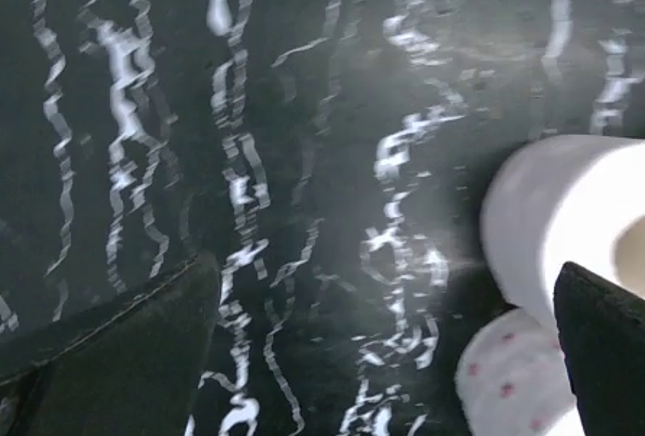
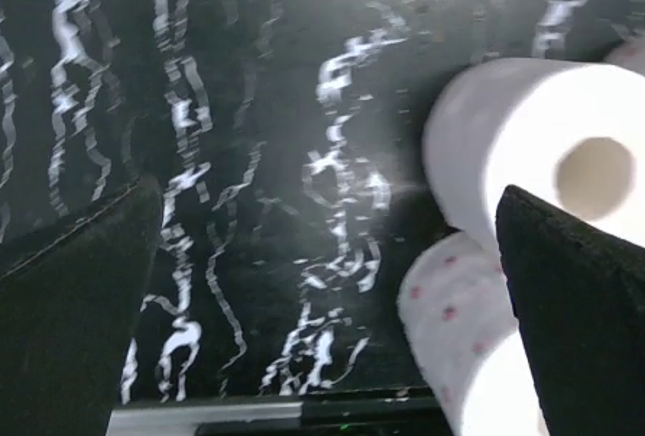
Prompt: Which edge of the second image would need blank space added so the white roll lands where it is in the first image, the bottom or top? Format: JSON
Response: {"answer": "top"}

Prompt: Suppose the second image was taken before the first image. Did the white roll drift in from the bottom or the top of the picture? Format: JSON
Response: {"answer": "the top"}

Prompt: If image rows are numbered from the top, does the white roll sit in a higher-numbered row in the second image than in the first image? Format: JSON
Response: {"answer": "no"}

